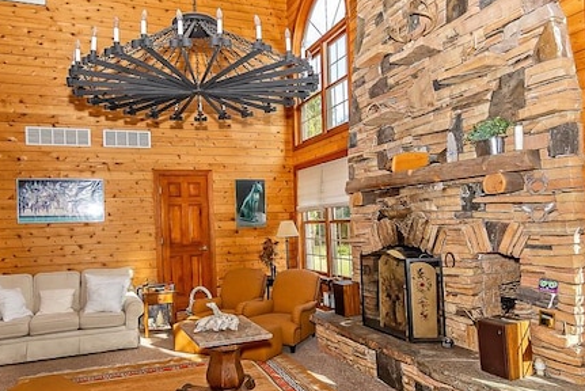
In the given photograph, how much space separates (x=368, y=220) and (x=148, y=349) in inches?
121

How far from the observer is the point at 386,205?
189 inches

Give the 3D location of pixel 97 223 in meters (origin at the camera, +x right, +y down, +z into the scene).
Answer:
(-2.89, 0.42, 6.64)

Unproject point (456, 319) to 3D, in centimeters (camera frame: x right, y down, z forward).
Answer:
(137, 104, 385)

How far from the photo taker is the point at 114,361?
196 inches

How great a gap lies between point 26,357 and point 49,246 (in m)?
1.82

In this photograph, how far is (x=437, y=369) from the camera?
135 inches

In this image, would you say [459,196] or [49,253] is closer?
[459,196]

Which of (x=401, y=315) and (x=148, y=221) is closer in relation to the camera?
(x=401, y=315)

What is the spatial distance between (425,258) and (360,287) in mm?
1259

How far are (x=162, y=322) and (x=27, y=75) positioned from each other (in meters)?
4.00

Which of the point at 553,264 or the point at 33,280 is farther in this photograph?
the point at 33,280

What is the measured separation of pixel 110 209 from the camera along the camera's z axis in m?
6.73

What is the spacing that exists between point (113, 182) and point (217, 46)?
4413mm

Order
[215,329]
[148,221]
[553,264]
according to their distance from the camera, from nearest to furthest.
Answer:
[553,264], [215,329], [148,221]

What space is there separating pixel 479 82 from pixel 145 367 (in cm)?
421

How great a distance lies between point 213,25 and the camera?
367 centimetres

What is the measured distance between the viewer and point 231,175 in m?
7.57

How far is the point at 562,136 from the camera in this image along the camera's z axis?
10.2 ft

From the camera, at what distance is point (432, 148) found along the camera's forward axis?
4257mm

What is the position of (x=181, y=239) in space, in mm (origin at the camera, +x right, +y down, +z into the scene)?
(-1774, 709, 7202)

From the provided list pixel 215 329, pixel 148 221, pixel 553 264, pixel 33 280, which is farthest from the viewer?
pixel 148 221

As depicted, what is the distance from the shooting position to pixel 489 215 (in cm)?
364
